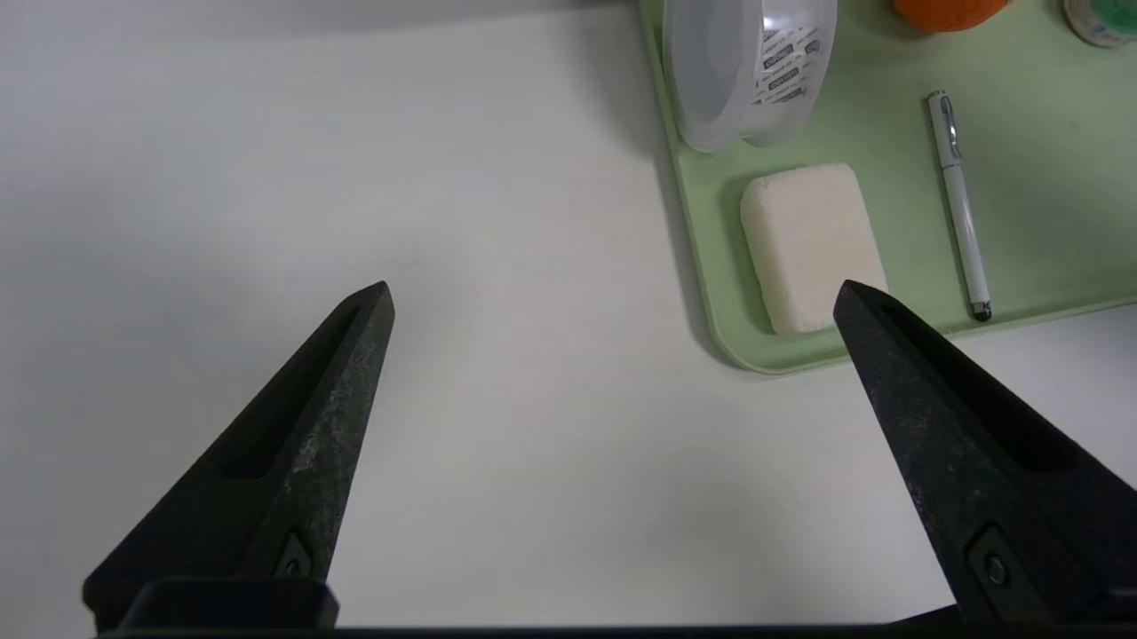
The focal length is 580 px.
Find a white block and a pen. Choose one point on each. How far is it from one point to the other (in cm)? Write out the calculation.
White block: pixel (811, 240), depth ≈ 29.4 cm
Pen: pixel (945, 130), depth ≈ 33.7 cm
Gap in the image plane ≈ 12.3 cm
Depth gap = 33.7 - 29.4 = 4.3 cm
Distance = √(gap in the image plane² + depth gap²) = √(12.3² + 4.3²) = 13.0 cm
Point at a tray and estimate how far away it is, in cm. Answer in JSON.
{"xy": [1040, 87], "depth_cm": 35.7}
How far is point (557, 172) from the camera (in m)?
0.31
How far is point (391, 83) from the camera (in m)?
0.31
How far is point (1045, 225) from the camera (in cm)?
34.6
